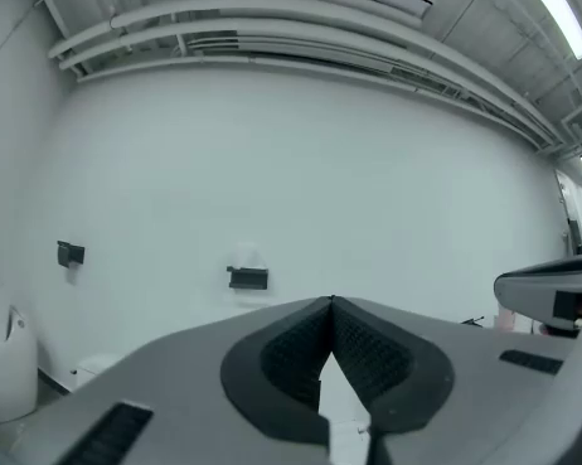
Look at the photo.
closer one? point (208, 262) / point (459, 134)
point (208, 262)

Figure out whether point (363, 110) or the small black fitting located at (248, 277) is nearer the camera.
the small black fitting located at (248, 277)

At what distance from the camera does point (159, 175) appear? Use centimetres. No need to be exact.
roughly 98 centimeters

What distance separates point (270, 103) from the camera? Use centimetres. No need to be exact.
roughly 109 centimeters

